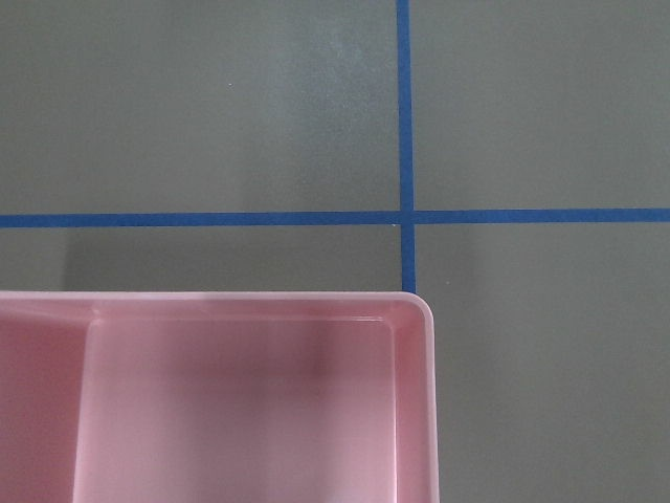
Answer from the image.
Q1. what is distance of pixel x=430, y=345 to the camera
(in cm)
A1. about 24.6 cm

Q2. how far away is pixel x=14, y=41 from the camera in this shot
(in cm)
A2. about 40.1 cm

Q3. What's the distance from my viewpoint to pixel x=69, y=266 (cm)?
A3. about 36.7 cm

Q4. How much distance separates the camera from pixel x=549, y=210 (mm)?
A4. about 362 mm

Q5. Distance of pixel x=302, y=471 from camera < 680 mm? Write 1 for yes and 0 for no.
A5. 1

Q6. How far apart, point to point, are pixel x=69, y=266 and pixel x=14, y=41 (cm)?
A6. about 20.1 cm

